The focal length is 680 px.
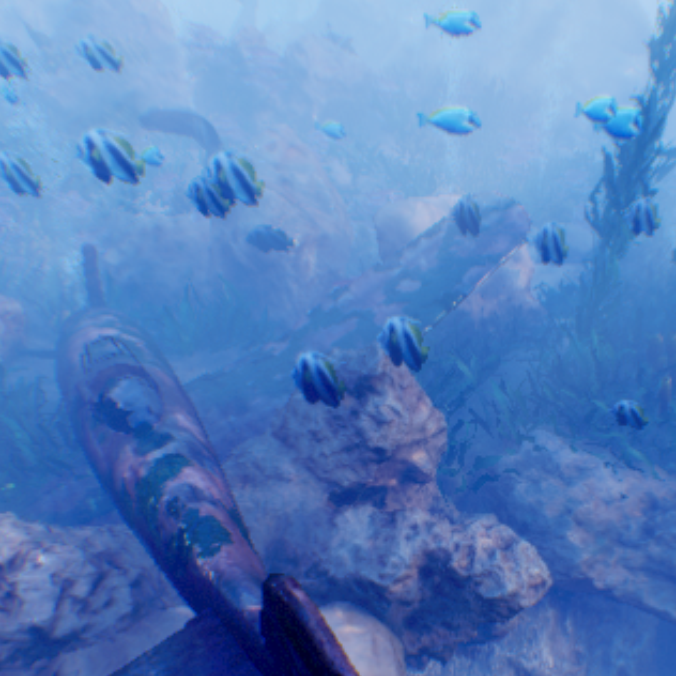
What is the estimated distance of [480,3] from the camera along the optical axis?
3259 cm

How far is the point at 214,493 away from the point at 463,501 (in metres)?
4.52

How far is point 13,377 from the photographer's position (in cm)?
1168

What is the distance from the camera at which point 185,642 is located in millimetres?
4578

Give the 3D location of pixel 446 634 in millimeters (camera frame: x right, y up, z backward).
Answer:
(1085, -3035, -6532)

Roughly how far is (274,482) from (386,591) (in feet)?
5.97

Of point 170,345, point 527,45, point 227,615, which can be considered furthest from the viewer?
point 527,45

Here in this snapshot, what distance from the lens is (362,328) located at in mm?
10476

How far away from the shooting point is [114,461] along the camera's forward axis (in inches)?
278

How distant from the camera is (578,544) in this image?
8142mm

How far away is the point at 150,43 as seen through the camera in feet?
78.2

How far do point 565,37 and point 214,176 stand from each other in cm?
2558

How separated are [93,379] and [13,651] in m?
3.35

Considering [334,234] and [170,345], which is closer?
[170,345]

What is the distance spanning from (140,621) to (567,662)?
5.55 m

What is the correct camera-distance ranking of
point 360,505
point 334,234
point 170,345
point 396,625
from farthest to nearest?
point 334,234, point 170,345, point 360,505, point 396,625

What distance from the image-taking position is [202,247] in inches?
627

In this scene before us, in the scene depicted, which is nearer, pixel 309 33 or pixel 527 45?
pixel 527 45

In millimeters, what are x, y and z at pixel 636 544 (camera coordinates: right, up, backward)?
(3990, -2738, -8324)

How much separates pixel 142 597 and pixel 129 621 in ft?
1.10

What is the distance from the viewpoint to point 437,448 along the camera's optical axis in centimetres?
827

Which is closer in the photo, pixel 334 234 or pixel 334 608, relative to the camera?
pixel 334 608

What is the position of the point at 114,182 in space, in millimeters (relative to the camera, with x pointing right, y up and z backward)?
(-5644, 3806, -20916)
